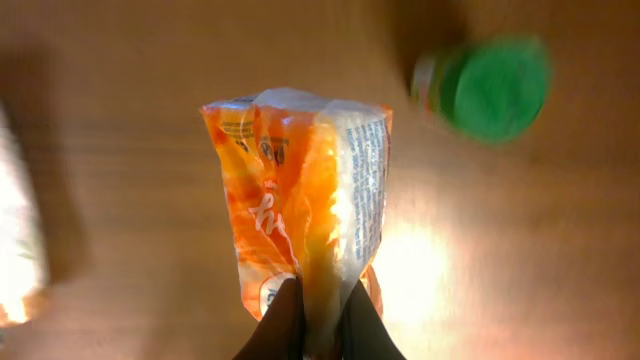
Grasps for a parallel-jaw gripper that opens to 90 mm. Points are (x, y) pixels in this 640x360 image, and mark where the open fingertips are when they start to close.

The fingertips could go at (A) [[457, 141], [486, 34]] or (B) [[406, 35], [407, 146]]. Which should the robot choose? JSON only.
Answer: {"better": "A", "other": "misses"}

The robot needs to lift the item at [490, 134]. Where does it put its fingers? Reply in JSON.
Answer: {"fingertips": [[461, 145], [492, 30]]}

